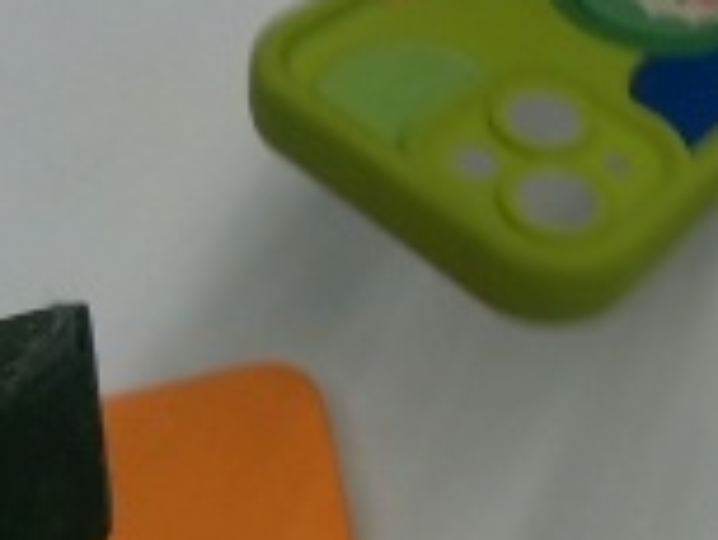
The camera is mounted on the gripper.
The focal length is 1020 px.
Check whether pixel (171, 429) lies at a greater depth than pixel (452, 180). Answer yes or no.

Yes.

I'm trying to tell which is farther from the camera, pixel (11, 453) or pixel (434, 359).

Pixel (434, 359).

What's the distance between pixel (39, 363) and pixel (452, 180)?

Roughly 8.6 cm.

Would pixel (39, 363) be farther from the viewpoint than pixel (659, 439)? Answer yes or no.

No.

Compute the norm of the vector from pixel (11, 453) to pixel (171, 429).

Roughly 15.5 cm.

i need the depth for pixel (35, 481)

Roughly 8.0 cm.

